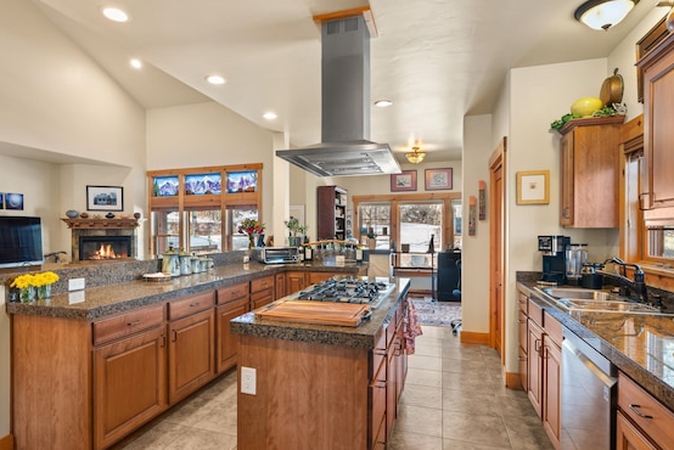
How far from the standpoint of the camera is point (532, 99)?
10.4 ft

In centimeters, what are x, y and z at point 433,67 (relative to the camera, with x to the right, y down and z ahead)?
(79, -130, 316)

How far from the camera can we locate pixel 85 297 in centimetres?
224

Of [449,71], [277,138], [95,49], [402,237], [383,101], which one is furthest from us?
[402,237]

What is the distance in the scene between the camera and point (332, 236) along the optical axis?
689 centimetres

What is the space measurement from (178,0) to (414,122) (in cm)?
321

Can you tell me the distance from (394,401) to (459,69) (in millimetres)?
2632

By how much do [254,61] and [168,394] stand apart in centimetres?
259

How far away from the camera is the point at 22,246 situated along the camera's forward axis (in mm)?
6267

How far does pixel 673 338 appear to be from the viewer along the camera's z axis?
1.59m

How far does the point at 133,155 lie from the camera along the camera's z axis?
7358 mm

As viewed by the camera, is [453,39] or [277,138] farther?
[277,138]

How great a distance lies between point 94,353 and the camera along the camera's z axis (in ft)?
6.52

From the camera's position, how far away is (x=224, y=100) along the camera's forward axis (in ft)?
12.8

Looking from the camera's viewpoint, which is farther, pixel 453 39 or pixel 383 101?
pixel 383 101

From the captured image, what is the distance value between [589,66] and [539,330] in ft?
6.91

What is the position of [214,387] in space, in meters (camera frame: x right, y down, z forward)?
(-1.05, 1.39, 3.16)

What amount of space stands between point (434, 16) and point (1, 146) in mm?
6464

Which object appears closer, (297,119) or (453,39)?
(453,39)

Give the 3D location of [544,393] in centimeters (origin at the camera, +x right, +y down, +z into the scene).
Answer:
(130, 106, 243)

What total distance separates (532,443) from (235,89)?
368 cm

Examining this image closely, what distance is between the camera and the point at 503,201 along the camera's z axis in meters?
3.76

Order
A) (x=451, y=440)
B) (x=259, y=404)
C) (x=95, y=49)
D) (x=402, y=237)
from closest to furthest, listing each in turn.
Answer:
1. (x=259, y=404)
2. (x=451, y=440)
3. (x=95, y=49)
4. (x=402, y=237)
